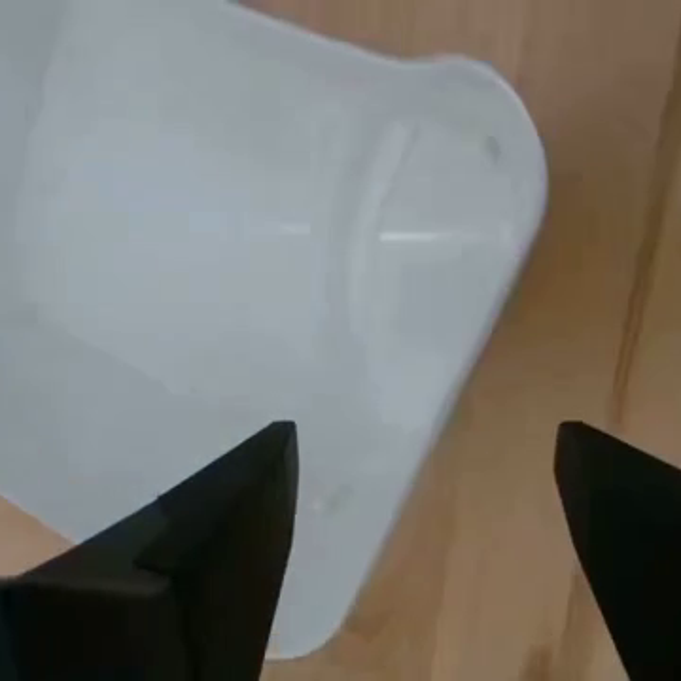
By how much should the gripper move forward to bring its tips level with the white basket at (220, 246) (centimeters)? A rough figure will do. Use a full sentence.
The axial distance from the jaws to the white basket at (220, 246) is 14 centimeters.
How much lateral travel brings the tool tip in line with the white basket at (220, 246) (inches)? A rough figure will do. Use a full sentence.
Laterally, the white basket at (220, 246) lies away from the gripper tips by 3 inches to the left.
